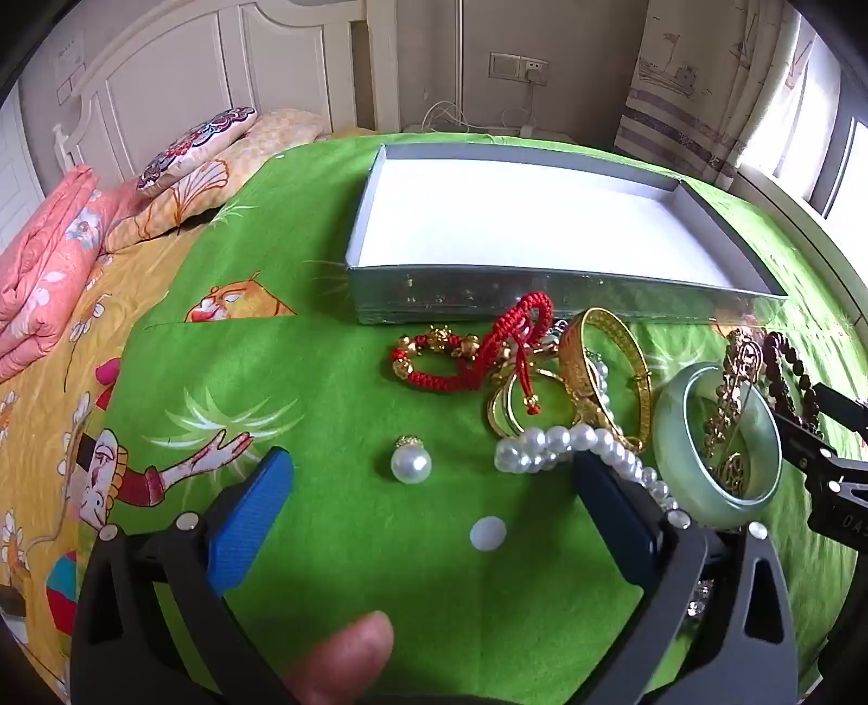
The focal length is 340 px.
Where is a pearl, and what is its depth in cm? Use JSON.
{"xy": [411, 461], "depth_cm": 10.5}
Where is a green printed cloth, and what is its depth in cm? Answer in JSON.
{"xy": [519, 620], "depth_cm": 8.1}
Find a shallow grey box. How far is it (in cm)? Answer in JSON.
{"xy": [435, 284], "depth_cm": 13.1}
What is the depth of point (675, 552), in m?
0.050
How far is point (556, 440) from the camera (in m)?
0.091
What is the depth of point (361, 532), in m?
0.100
